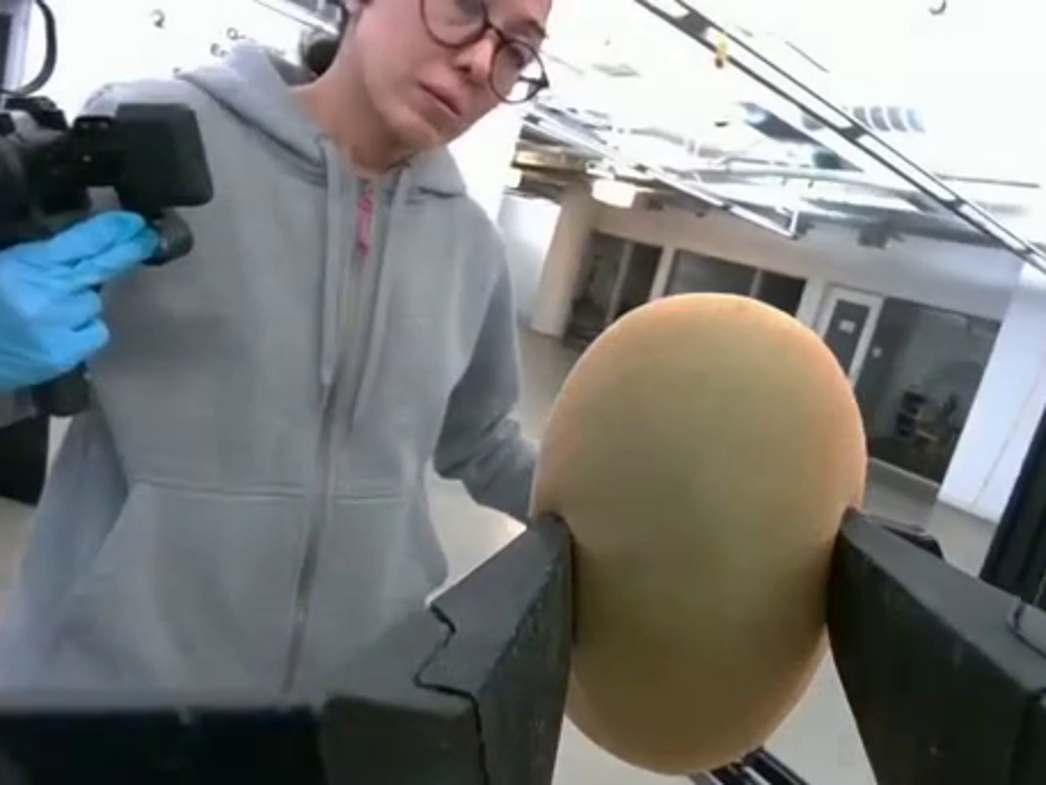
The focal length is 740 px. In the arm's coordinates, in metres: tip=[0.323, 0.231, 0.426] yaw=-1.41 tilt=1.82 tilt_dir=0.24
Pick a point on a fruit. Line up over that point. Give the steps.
Fruit: at (699, 527)
Going straight down, the gripper lands at: (692, 540)
Error right in the image ~ -0.002 m
Error up in the image ~ -0.015 m
Image right, in the arm's axes = (cos(yaw), sin(yaw)) = (cos(-1.41), sin(-1.41)) = (0.160, -0.987)
Image up, in the arm's axes = (-sin(yaw), cos(yaw)) = (0.987, 0.160)
Move = error right * image right + error up * image up = -0.002 * (0.160, -0.987) + (-0.015) * (0.987, 0.160) = (-0.015, 0.000) m
Goal = tip + move = (0.323, 0.231) + (-0.015, 0.000) = (0.308, 0.231) m
Length of the move = sqrt((-0.015)**2 + 0.000**2) = 0.015 m
Lined up before moving (within 0.02 m)? 0.015 < 0.02, so yes
